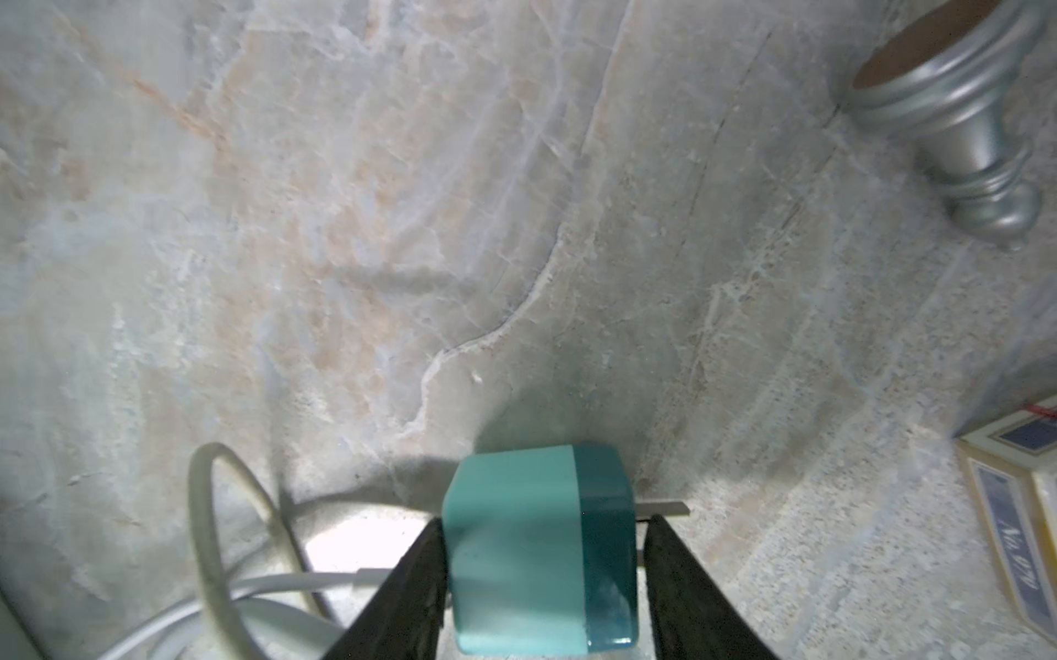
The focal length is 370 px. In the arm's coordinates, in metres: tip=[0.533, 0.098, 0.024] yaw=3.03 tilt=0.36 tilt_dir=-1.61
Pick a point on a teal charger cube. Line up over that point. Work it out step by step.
Teal charger cube: pixel (516, 543)
Going straight down, the gripper lands at: (540, 537)
Error right in the image ≈ -0.006 m
Error up in the image ≈ 0.005 m
Image right, in the arm's axes = (cos(yaw), sin(yaw)) = (cos(3.03), sin(3.03)) = (-0.994, 0.111)
Image up, in the arm's axes = (-sin(yaw), cos(yaw)) = (-0.111, -0.994)
Move = error right × image right + error up × image up = -0.006 × (-0.994, 0.111) + 0.005 × (-0.111, -0.994) = (0.005, -0.006) m
Goal = tip + move = (0.533, 0.098) + (0.005, -0.006) = (0.538, 0.092) m
Length of the move = √(0.005² + (-0.006)²) = 0.008 m
Lined up to begin with (within 0.02 m)? 0.008 < 0.02, so yes
